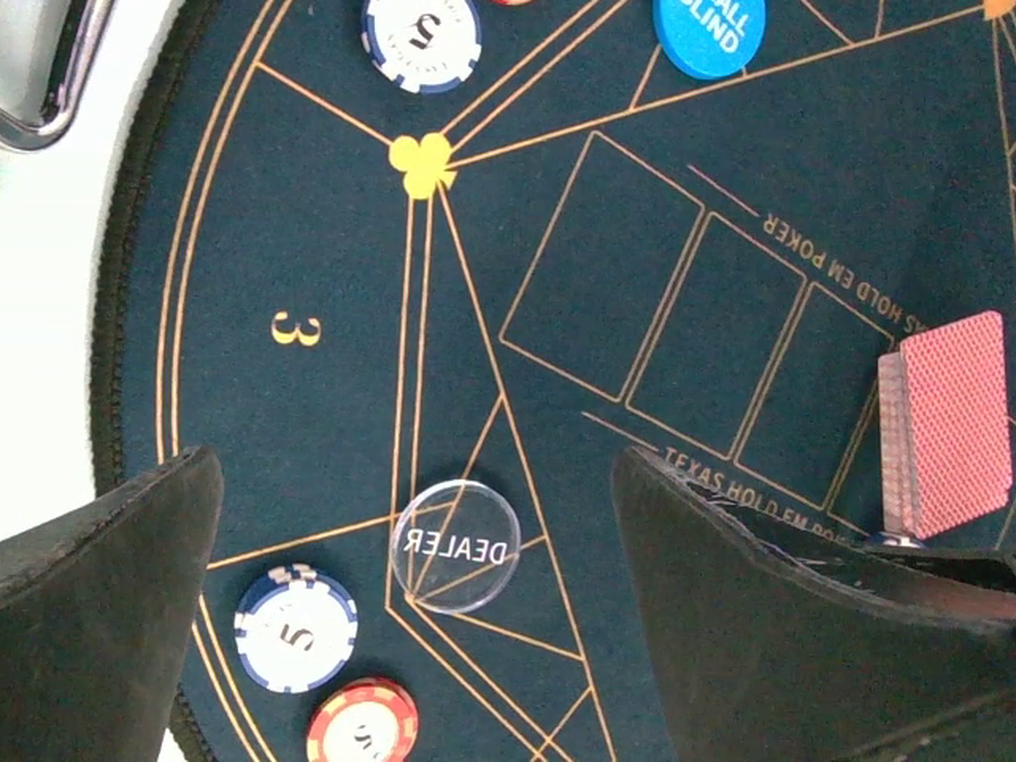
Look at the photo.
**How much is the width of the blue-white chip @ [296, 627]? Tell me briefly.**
The span of the blue-white chip @ [296, 627] from edge to edge is 0.042 m.

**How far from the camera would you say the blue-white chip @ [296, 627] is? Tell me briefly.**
The range from the camera to the blue-white chip @ [296, 627] is 0.233 m.

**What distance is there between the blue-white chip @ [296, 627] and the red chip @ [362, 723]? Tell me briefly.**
Straight-line distance, the blue-white chip @ [296, 627] to the red chip @ [362, 723]: 0.048 m.

